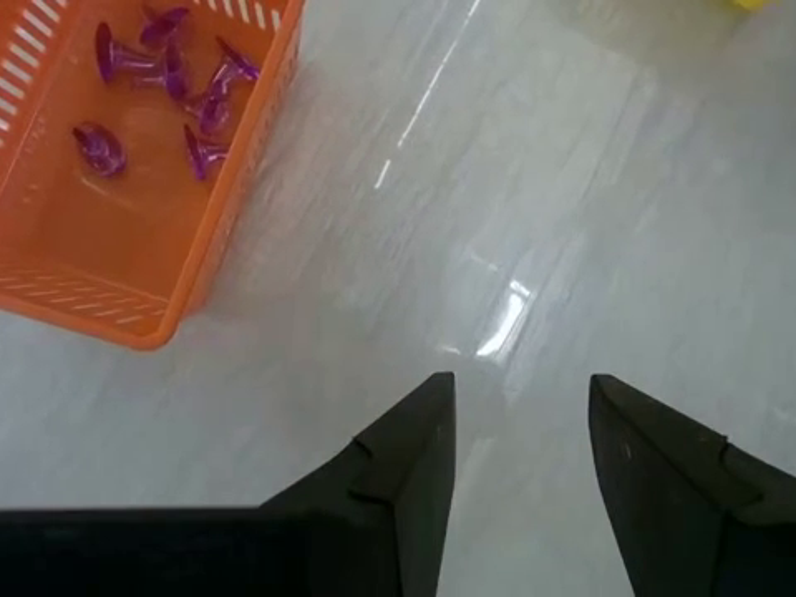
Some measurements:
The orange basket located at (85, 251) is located 204 millimetres from the end effector's fingertips.
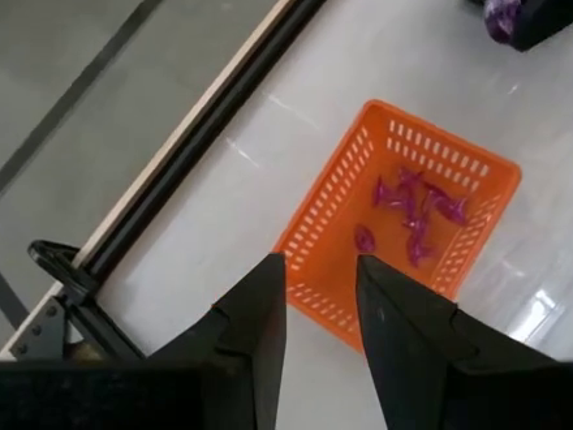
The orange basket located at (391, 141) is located 238 millimetres from the end effector's fingertips.
